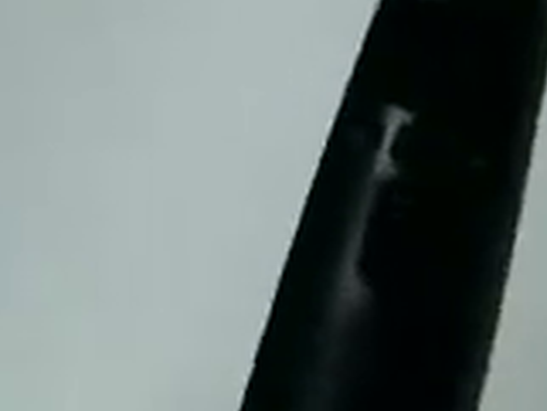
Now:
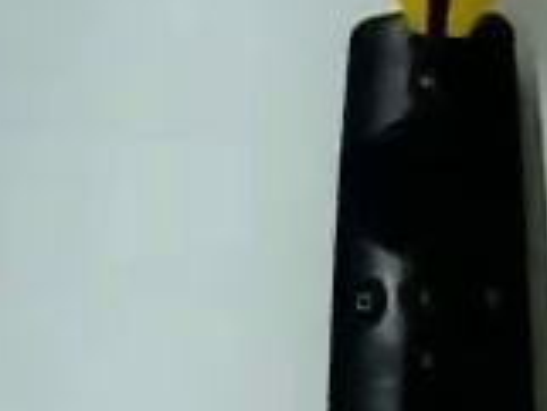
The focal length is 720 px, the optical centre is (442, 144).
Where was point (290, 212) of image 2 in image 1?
out of view
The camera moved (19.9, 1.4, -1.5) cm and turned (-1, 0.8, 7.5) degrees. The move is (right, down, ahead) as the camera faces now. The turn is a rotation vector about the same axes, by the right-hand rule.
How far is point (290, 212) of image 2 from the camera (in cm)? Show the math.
In image 1: out of view, so can't triangulate
Depth ≈ 17.2 cm
